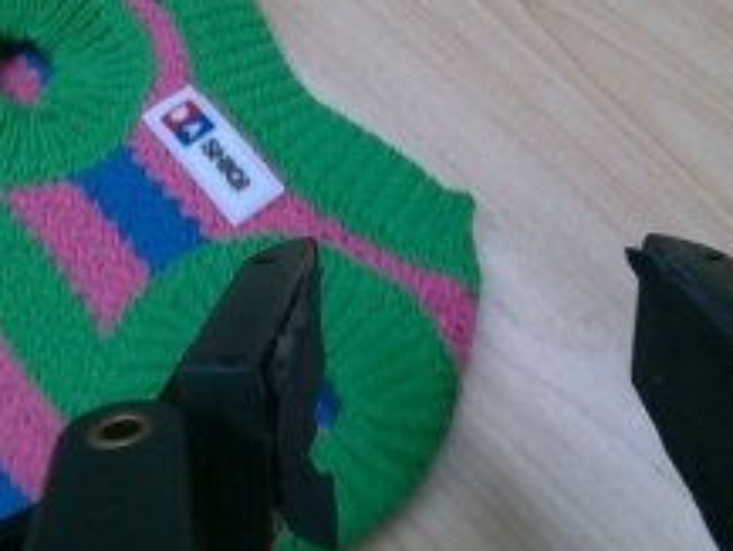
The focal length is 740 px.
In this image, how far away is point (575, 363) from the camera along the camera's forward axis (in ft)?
0.507

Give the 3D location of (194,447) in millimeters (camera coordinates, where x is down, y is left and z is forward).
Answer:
(16, 16, 70)

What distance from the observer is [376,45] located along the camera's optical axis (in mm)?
193

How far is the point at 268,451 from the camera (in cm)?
7.2

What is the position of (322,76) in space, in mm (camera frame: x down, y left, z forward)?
(-52, 11, 189)

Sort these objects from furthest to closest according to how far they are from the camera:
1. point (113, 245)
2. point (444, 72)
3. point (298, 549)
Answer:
point (444, 72) > point (113, 245) > point (298, 549)

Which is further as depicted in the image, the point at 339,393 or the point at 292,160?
the point at 292,160

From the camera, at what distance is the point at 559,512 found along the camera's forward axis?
0.467 ft

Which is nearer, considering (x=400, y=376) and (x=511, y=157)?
(x=400, y=376)

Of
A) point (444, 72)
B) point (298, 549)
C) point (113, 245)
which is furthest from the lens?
point (444, 72)

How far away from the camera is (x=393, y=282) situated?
0.154 meters

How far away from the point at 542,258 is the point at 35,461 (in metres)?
0.111

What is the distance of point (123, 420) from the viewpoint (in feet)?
0.231

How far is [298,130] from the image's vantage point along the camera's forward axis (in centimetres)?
17.5

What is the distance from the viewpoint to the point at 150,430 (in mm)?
69

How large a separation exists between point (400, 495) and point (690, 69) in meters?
0.133

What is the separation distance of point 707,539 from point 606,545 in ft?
0.065

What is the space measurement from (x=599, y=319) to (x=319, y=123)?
0.079m

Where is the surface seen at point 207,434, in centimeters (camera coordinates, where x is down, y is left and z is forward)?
(1.5, 1.5, 7.2)

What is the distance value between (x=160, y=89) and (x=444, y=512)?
118 millimetres

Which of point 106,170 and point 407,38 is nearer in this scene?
point 106,170

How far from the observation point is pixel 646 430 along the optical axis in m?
0.148
